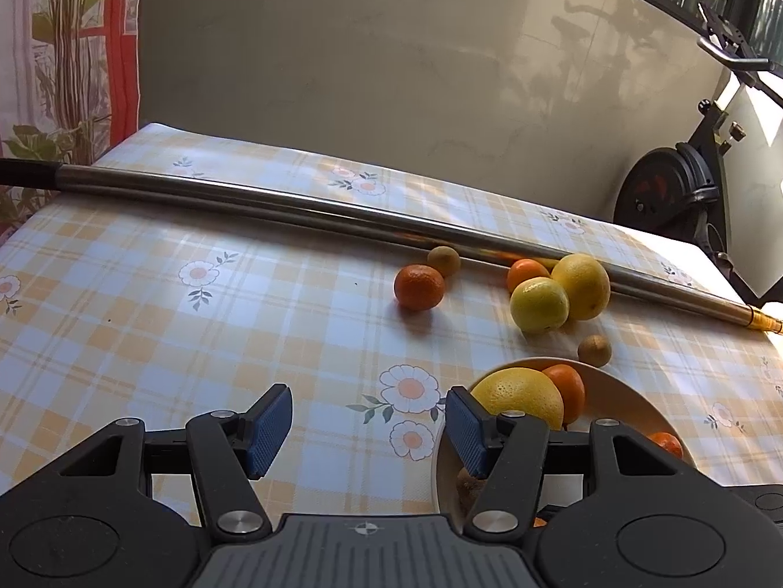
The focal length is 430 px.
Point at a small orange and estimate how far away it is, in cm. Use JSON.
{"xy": [419, 285], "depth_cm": 31.4}
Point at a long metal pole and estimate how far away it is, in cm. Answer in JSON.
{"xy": [299, 209], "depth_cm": 37.5}
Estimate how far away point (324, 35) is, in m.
1.235
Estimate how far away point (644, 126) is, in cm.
131.8
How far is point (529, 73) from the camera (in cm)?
126.3
